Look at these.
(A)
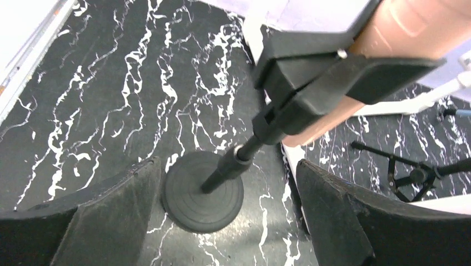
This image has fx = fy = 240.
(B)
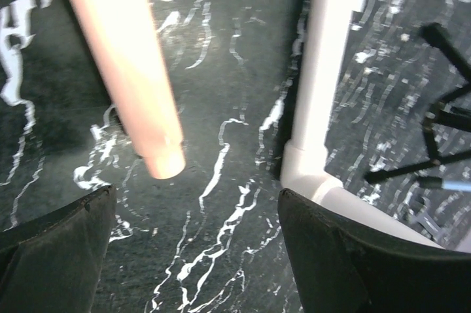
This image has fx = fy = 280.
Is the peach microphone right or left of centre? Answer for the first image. right
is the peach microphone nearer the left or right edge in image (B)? left
